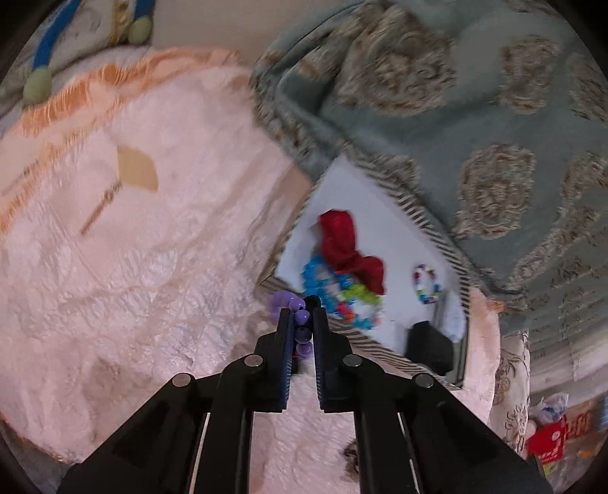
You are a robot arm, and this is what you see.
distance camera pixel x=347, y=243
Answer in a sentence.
The camera is 23.5 centimeters from pixel x=347, y=243.
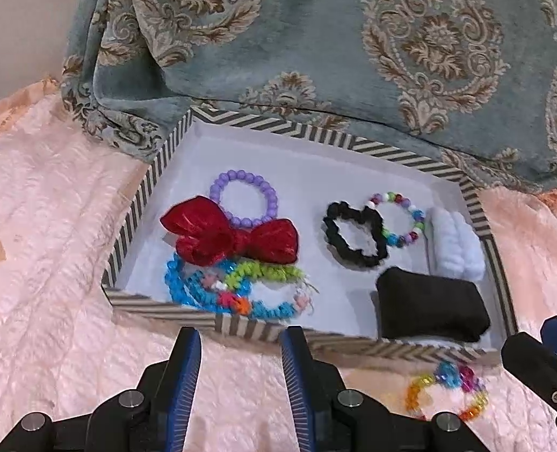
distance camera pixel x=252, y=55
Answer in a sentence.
The camera is 35.1 centimeters from pixel x=252, y=55.
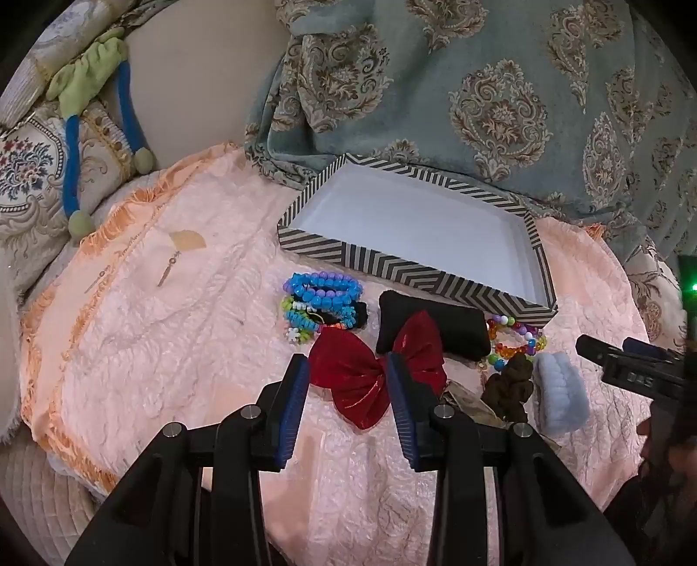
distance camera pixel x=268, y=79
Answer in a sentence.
The camera is 35.1 centimeters from pixel x=268, y=79.
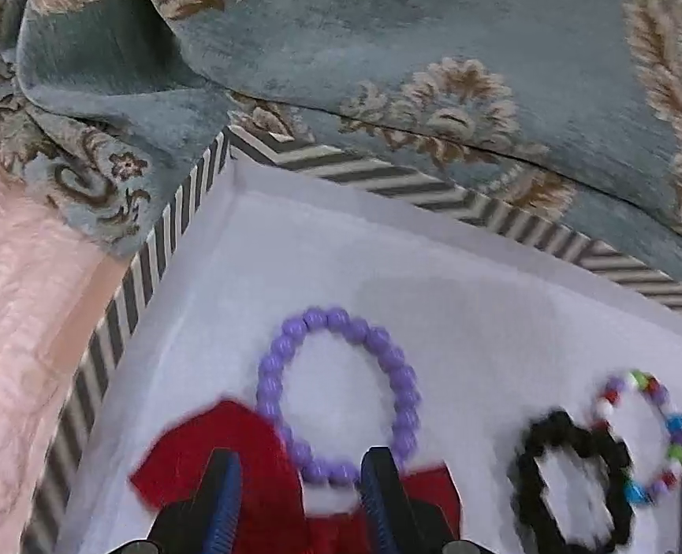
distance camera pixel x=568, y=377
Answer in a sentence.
The camera is 20.1 centimeters from pixel x=568, y=377.
